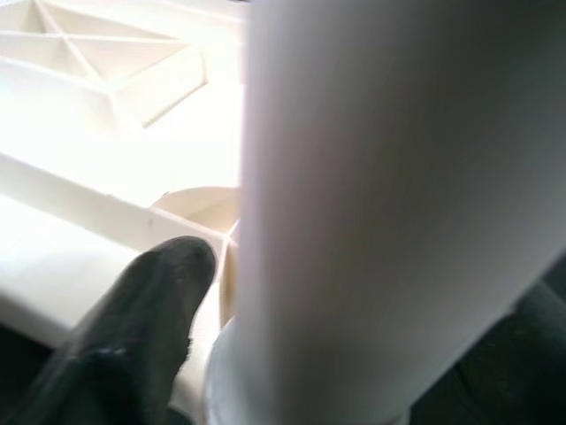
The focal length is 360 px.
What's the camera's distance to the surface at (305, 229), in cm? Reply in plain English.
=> I'd estimate 5.5 cm.
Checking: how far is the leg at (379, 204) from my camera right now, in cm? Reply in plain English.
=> Roughly 5.0 cm from the viewpoint.
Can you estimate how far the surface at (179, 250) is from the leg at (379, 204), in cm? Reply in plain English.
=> Around 5.1 cm, point to point.
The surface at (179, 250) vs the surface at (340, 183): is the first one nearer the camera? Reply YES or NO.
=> NO
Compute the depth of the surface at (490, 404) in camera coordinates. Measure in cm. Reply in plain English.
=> I'd say 7.0 cm.
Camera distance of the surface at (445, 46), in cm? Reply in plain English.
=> I'd estimate 5.8 cm.
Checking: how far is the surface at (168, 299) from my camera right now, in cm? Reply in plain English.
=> I'd say 6.5 cm.
